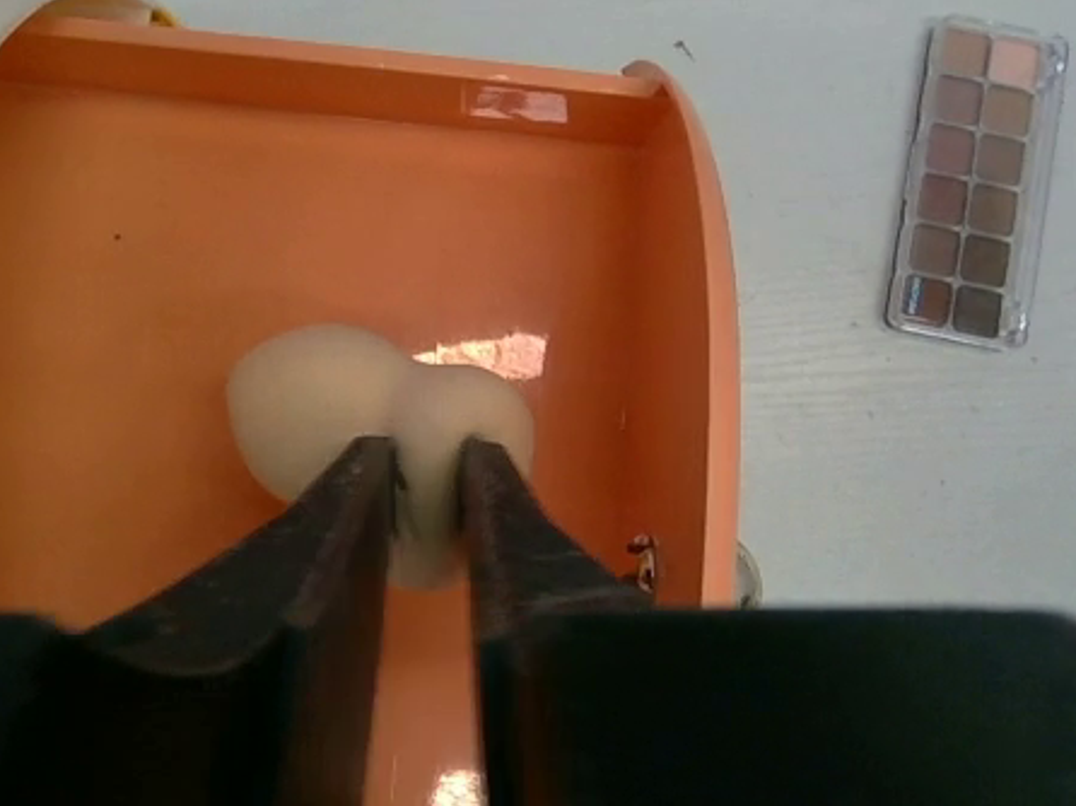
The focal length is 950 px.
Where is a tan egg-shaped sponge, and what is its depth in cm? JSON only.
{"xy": [312, 387], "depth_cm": 16.3}
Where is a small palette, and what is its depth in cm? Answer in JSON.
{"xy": [980, 153], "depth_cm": 37.8}
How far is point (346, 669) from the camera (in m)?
0.095
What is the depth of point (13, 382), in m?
0.194
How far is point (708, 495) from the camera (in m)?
0.132
